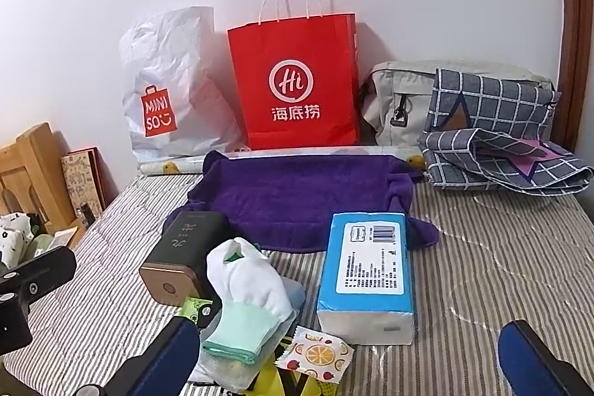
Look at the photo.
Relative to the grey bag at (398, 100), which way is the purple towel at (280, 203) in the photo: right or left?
left
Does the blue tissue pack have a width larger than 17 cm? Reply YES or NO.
NO
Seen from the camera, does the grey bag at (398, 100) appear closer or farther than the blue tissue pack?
farther
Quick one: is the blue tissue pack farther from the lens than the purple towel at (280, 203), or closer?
closer
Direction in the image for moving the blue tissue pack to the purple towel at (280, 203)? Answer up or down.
up
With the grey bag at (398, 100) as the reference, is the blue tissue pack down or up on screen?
down
